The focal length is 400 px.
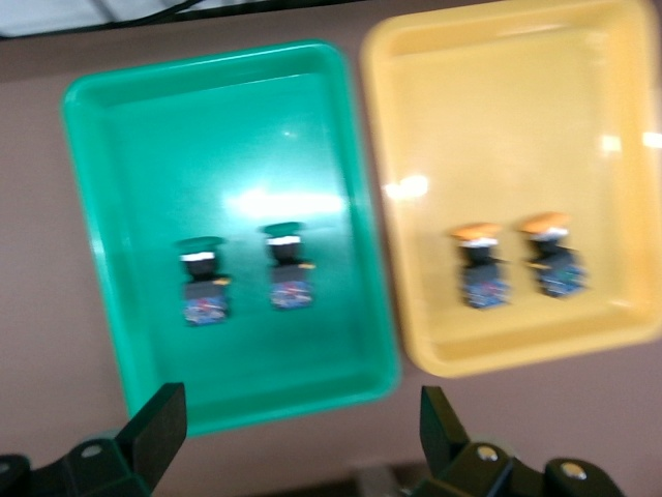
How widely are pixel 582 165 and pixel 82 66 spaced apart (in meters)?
0.490

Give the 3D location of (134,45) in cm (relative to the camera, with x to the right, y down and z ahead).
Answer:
(-18.4, -19.0, 36.8)

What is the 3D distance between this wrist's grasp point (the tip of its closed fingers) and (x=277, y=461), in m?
0.283

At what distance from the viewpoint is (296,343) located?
1.292ft

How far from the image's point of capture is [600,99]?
39.4 cm

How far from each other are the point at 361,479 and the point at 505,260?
0.259m

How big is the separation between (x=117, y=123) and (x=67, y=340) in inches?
8.32

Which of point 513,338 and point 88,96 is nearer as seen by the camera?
point 88,96

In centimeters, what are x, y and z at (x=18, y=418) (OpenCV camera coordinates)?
(-30.3, 16.2, 38.1)

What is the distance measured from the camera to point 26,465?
10.5 centimetres

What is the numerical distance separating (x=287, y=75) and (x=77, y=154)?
0.200 metres

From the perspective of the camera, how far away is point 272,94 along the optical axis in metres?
0.378

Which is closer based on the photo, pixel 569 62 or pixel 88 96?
pixel 88 96

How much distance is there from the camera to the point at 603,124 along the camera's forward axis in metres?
0.396

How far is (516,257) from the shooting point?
40.2cm

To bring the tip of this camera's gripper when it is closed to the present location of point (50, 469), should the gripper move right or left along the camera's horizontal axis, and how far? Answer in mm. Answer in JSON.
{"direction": "left", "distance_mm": 64}

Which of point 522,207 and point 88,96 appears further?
point 522,207

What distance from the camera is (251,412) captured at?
37.7 centimetres

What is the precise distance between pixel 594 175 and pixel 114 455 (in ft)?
1.489

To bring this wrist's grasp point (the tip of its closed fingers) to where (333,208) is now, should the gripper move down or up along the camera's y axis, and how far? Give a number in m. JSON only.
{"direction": "up", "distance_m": 0.100}

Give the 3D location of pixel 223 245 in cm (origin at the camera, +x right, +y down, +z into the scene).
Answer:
(-10.6, -0.4, 38.5)

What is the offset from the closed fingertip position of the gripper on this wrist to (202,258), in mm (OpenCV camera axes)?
(-107, -52, 195)

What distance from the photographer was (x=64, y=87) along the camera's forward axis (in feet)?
1.202

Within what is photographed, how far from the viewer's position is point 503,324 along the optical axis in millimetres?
405

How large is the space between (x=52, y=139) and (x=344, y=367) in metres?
0.351
